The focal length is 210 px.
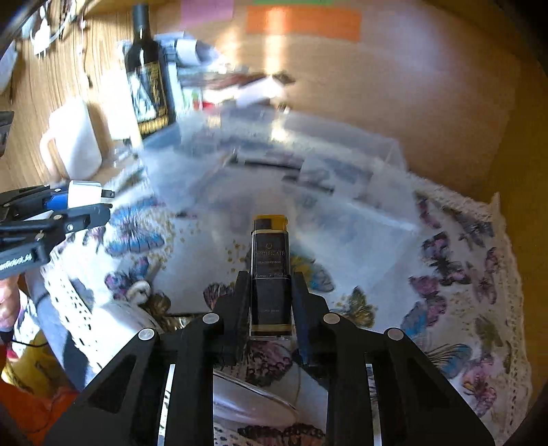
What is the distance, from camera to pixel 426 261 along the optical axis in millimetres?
180

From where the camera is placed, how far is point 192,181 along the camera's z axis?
25.0 centimetres

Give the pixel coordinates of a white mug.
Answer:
(73, 141)

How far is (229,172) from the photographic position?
0.265 meters

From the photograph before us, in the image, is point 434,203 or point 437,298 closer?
point 437,298

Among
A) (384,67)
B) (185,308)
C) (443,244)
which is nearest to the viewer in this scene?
(185,308)

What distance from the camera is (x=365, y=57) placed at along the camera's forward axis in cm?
23.4

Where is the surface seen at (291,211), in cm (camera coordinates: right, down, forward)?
(2.4, -1.7, 22.1)

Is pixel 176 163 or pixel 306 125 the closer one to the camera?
pixel 306 125

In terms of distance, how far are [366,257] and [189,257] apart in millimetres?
162

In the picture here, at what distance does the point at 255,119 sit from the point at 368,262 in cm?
25.1

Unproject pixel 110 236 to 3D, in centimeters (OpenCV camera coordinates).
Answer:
(-17.8, 1.0, 18.8)

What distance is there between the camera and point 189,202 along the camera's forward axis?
0.734 feet

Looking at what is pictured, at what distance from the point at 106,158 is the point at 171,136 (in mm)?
270

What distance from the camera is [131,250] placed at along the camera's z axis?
0.179 metres

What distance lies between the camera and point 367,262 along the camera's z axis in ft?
0.588

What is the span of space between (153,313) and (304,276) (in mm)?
128

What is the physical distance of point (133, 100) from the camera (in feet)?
0.792
